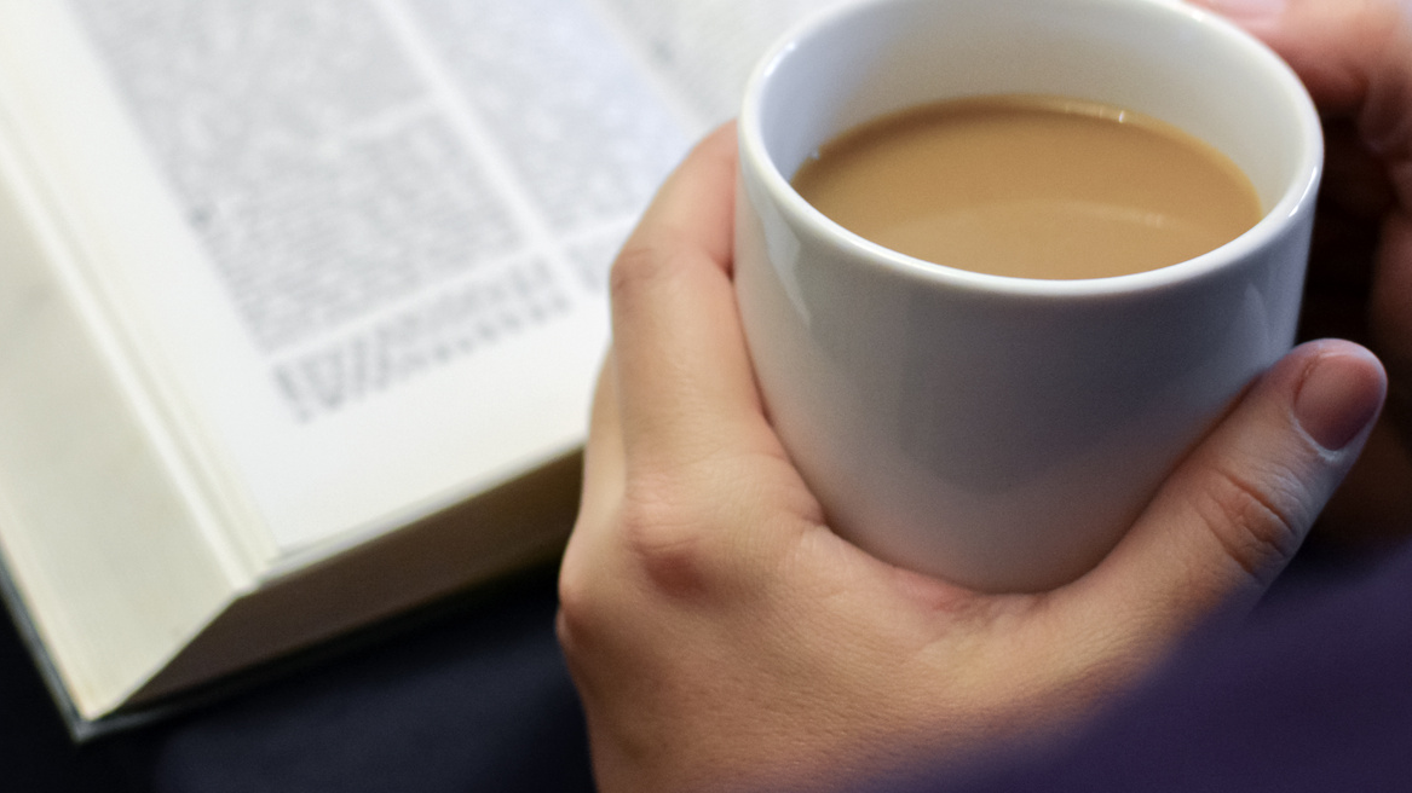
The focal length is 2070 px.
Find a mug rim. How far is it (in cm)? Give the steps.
Location: (1033, 285)
Opposite edges: (737, 127), (1319, 165)
Apparent size = sqrt((1319 - 737)^2 + (165 - 127)^2) = 583 px
True size: about 8.1 cm
Distance = focal length * true size / apparent size = 2070 * 8.1 / 583 = 28.8 cm
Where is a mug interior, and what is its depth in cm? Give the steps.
Location: (1041, 61)
Opposite edges: (772, 56), (1303, 93)
Apparent size = sqrt((1303 - 772)^2 + (93 - 56)^2) = 532 px
True size: about 8.6 cm
Distance = focal length * true size / apparent size = 2070 * 8.6 / 532 = 33.5 cm
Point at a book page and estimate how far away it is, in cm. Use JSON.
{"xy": [300, 99], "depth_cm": 45.9}
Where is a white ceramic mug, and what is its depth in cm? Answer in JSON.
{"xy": [983, 352], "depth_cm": 27.9}
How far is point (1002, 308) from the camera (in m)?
0.27
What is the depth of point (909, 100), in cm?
34.9
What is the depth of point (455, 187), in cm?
43.8
